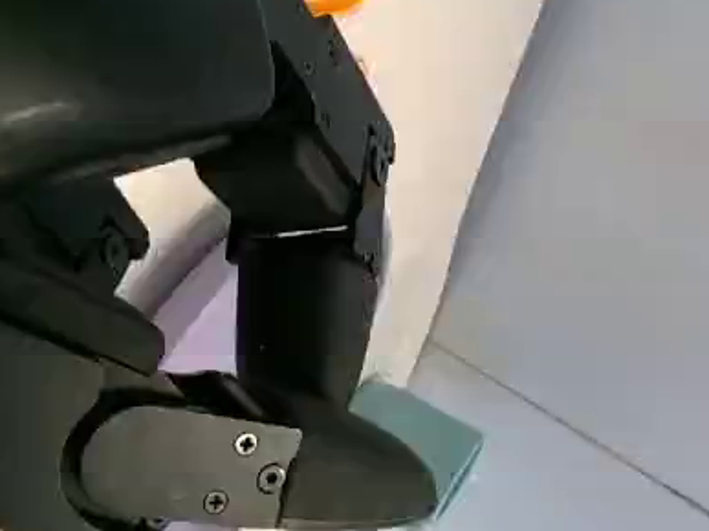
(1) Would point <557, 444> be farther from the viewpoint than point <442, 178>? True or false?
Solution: True.
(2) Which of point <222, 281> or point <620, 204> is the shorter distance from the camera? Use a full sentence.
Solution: In the depth comparison of point <222, 281> and point <620, 204>, the closer one is point <222, 281>.
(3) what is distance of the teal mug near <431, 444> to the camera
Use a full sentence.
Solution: The teal mug near <431, 444> appears at a camera distance of 48.0 centimeters.
